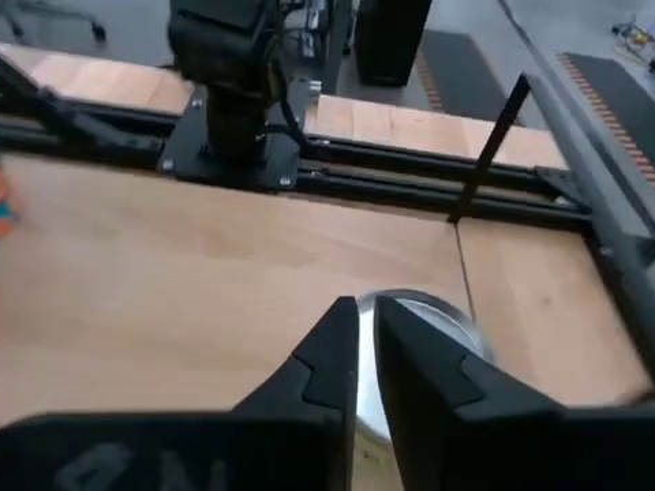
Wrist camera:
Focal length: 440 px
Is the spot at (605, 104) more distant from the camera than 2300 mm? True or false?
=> true
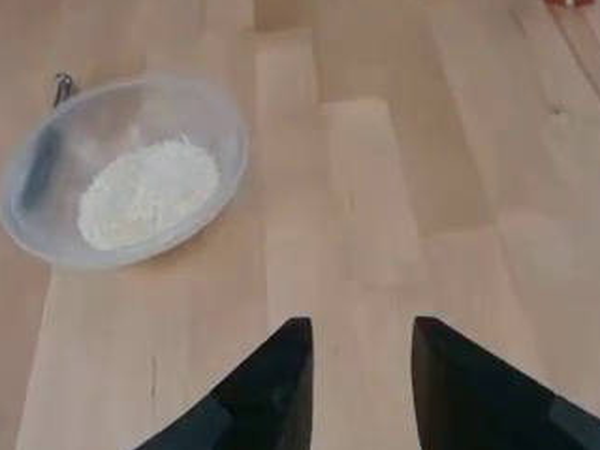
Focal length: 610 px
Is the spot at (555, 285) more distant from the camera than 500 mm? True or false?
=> false
